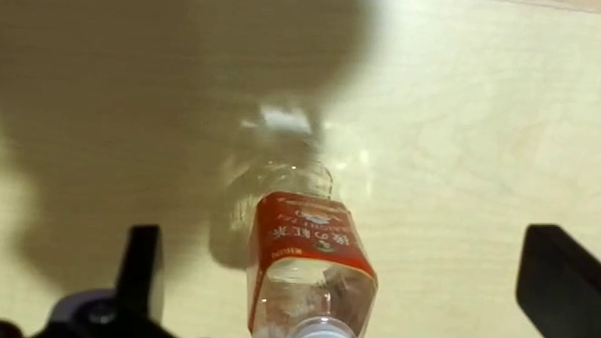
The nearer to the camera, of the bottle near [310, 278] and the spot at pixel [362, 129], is the bottle near [310, 278].
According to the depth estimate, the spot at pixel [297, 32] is 17.6 inches from the camera.
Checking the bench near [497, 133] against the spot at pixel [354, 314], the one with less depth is the spot at pixel [354, 314].
